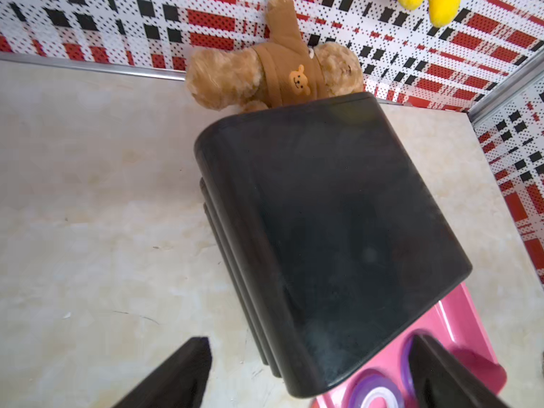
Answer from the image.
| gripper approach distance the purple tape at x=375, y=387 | 2 in |
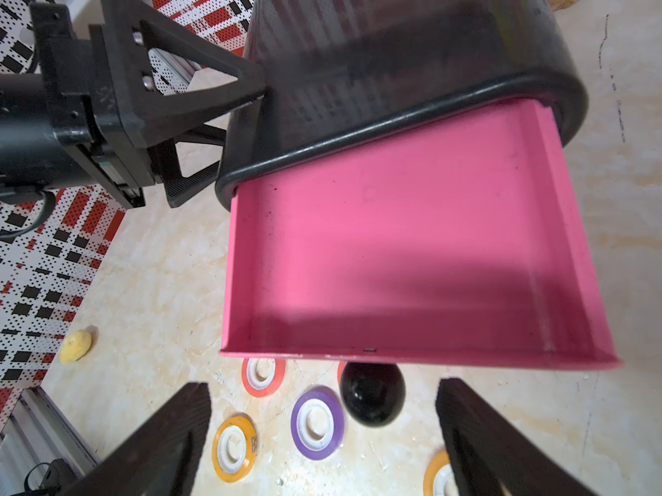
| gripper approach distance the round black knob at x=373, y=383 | 1 in |
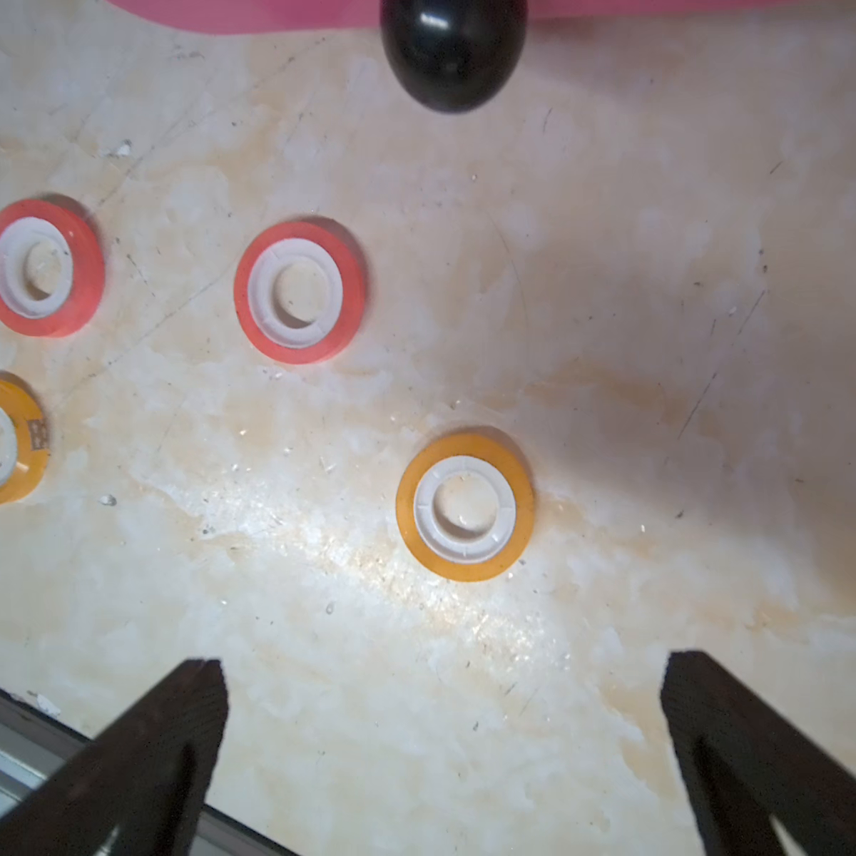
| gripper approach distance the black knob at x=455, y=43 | 2 in |
